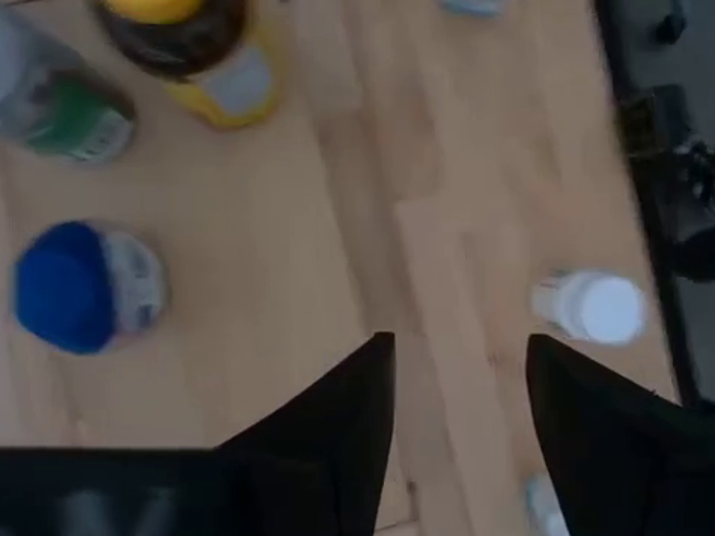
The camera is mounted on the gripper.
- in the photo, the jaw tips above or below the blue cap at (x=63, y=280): below
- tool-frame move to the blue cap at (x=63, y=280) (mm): left 182, down 25 and forward 118
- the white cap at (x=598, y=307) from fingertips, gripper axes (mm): right 100, down 69 and forward 187
